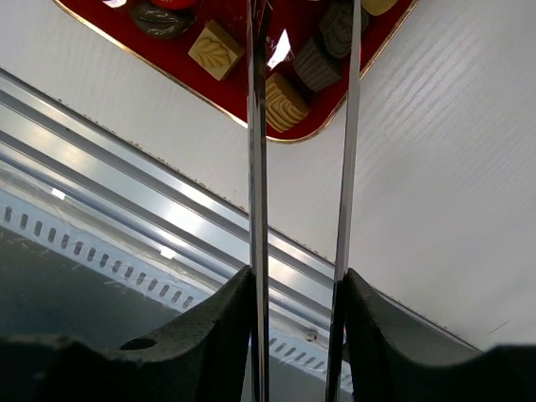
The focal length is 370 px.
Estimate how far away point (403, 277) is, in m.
0.29
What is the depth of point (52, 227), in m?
0.29
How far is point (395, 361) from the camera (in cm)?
6.0
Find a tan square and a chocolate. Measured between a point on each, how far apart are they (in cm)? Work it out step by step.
Tan square: pixel (215, 51), depth ~ 19.1 cm
Chocolate: pixel (317, 68), depth ~ 19.0 cm
Offset in the image plane ~ 5.3 cm
Depth offset = 19.1 - 19.0 = 0.1 cm
Total distance = sqrt(offset in the image plane**2 + depth offset**2) = sqrt(5.3**2 + 0.1**2) = 5.3 cm
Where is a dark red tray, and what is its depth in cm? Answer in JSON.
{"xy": [296, 16], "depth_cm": 19.1}
